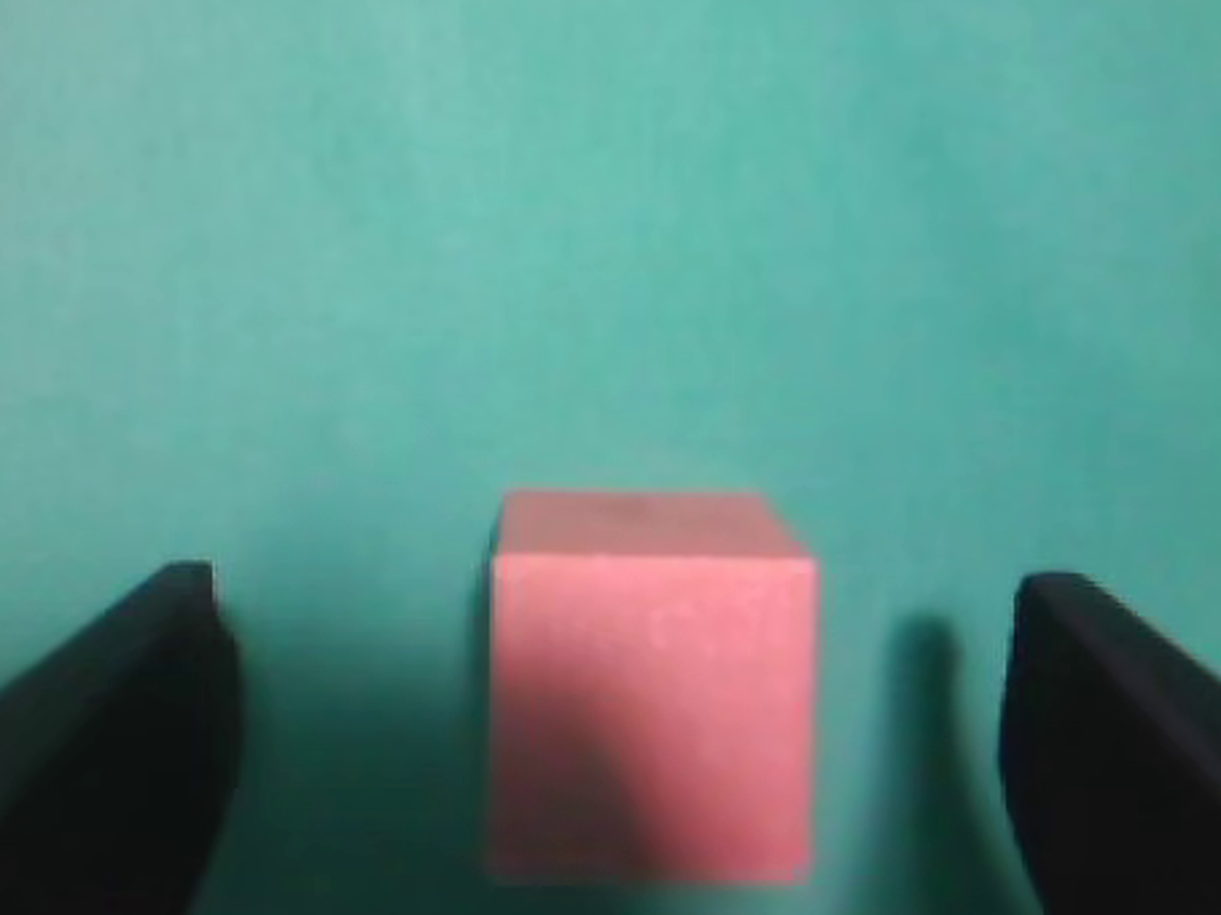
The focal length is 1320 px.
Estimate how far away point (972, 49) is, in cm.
15.0
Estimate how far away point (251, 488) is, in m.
0.147
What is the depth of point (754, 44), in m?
0.149
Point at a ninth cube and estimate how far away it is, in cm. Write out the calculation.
Location: (649, 684)
Opposite edges: (490, 687), (816, 687)
Size in the image = 816 - 490 = 326 px
Real size ~ 3.0 cm
Distance from the camera = focal length * real size / size in the image = 1320 * 3.0 / 326 = 12.1 cm
